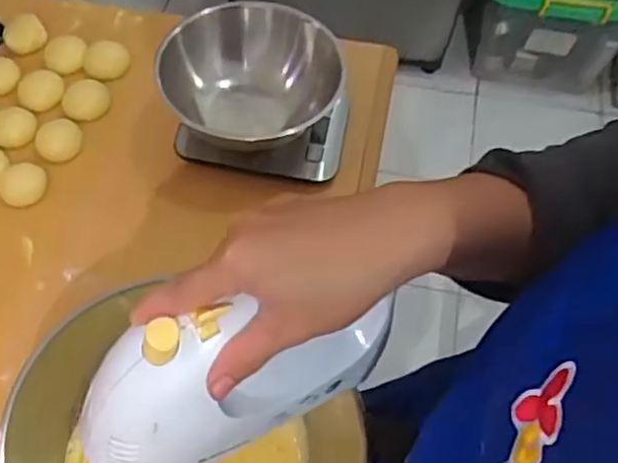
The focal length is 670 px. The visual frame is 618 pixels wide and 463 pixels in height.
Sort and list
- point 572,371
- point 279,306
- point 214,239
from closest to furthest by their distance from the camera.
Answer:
point 572,371, point 279,306, point 214,239

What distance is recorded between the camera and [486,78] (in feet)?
6.18

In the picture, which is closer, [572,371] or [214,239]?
[572,371]

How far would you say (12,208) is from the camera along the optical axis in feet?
2.17

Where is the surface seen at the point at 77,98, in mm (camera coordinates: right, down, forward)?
(-266, -152, 739)

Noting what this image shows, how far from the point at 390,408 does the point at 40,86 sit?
0.55 meters

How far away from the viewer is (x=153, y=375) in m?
0.34

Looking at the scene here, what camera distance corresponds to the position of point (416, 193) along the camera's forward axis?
34.8 cm

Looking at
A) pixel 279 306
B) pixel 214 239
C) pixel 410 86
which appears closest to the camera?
pixel 279 306

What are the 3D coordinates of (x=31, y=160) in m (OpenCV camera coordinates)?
(-0.311, -0.080, 0.707)

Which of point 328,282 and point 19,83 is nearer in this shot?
point 328,282

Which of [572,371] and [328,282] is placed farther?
[328,282]

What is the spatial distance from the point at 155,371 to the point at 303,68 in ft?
1.47

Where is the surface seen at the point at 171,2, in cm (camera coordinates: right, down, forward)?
(-42.7, -69.0, 203.0)

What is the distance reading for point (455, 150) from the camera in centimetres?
195.6

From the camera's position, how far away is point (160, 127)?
2.343ft

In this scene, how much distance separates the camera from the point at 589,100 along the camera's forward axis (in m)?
1.89

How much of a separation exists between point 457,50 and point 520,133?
28.7 cm

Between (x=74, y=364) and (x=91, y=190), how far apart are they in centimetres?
23.1

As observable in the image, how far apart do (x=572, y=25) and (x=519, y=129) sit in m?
0.30

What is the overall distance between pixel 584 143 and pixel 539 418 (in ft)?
0.65

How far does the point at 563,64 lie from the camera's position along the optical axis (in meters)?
1.85

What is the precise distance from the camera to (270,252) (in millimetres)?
318
